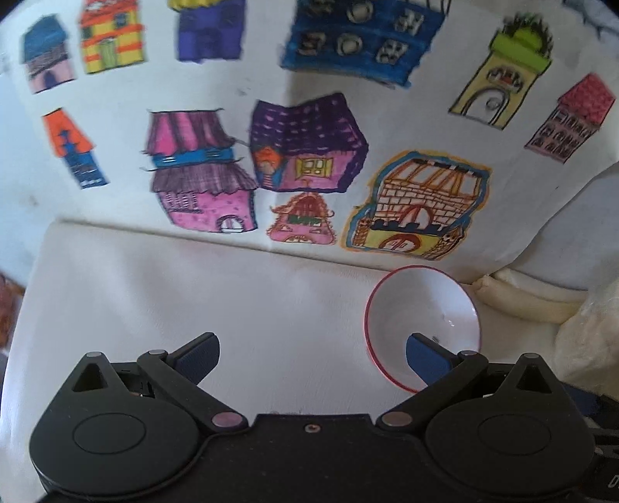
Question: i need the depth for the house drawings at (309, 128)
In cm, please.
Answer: 13.1 centimetres.

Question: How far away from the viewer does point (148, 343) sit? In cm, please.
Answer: 18.4 centimetres.

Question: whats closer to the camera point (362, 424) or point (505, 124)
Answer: Point (362, 424).

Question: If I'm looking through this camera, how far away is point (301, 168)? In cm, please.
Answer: 15.6 centimetres.

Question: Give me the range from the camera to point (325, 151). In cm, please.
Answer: 14.4 centimetres.

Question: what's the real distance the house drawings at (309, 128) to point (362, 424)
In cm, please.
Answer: 12.7 centimetres.

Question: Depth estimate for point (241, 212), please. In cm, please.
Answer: 19.7 centimetres.

